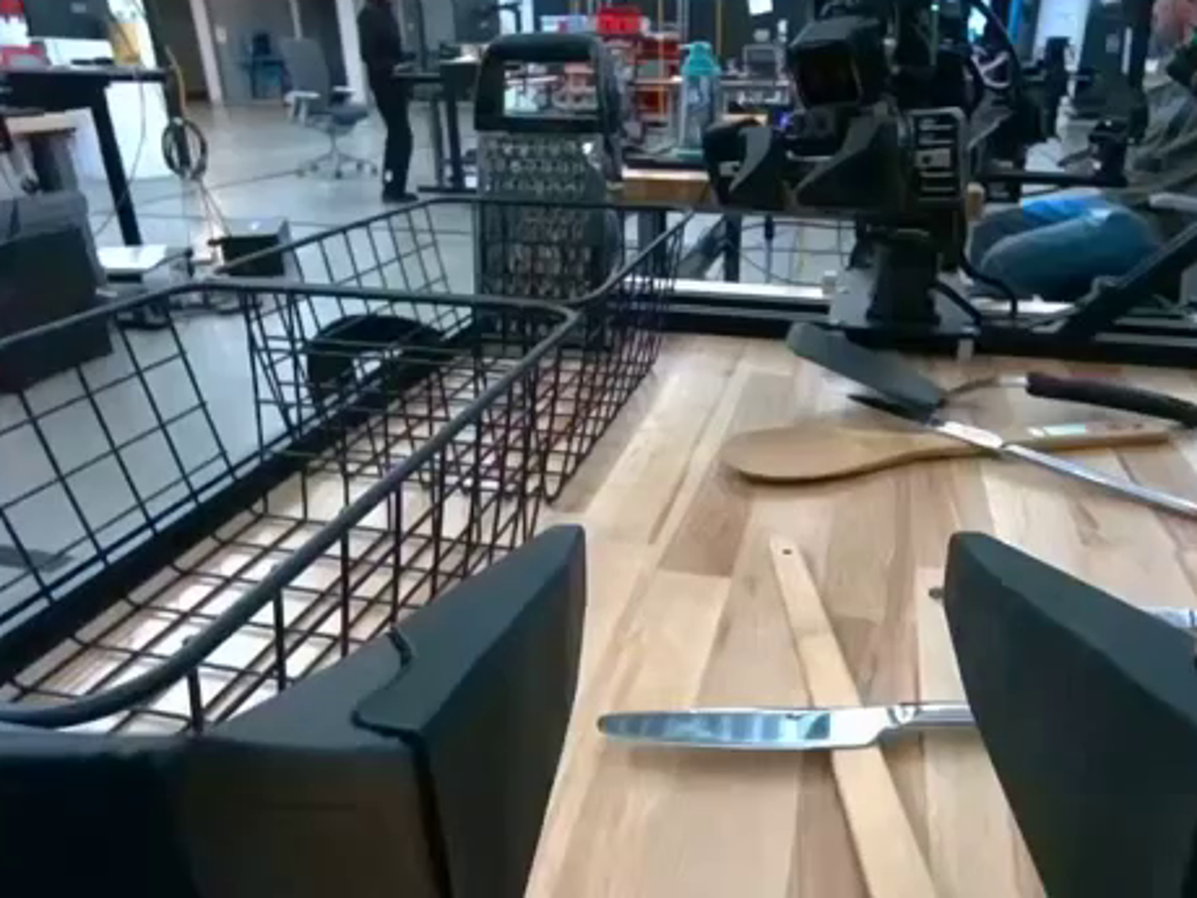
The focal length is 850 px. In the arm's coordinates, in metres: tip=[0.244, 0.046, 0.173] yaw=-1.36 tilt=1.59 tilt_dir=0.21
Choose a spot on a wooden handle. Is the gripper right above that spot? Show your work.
Wooden handle: pixel (883, 836)
Spot straight below the gripper: below the image
Offset right in the image ≈ 0.051 m
Offset up in the image ≈ 0.117 m
Image right, in the arm's axes = (cos(yaw), sin(yaw)) = (cos(-1.36), sin(-1.36)) = (0.209, -0.978)
Image up, in the arm's axes = (-sin(yaw), cos(yaw)) = (0.978, 0.209)
Move = offset right × image right + offset up × image up = 0.051 × (0.209, -0.978) + 0.117 × (0.978, 0.209) = (0.125, -0.025) m
New position = tip + move = (0.244, 0.046) + (0.125, -0.025) = (0.369, 0.021) m
Distance to move = √(0.125² + (-0.025)²) = 0.127 m
Lined up (within 0.02 m)? 0.127 ≥ 0.02, so no
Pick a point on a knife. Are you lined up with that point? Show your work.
Knife: pixel (841, 727)
Spot straight below the gripper: below the image
Offset right in the image ≈ 0.043 m
Offset up in the image ≈ 0.164 m
Image right, in the arm's axes = (cos(yaw), sin(yaw)) = (cos(-1.36), sin(-1.36)) = (0.209, -0.978)
Image up, in the arm's axes = (-sin(yaw), cos(yaw)) = (0.978, 0.209)
Move = offset right × image right + offset up × image up = 0.043 × (0.209, -0.978) + 0.164 × (0.978, 0.209) = (0.169, -0.008) m
New position = tip + move = (0.244, 0.046) + (0.169, -0.008) = (0.413, 0.038) m
Distance to move = √(0.169² + (-0.008)²) = 0.169 m
Lined up (within 0.02 m)? 0.169 ≥ 0.02, so no
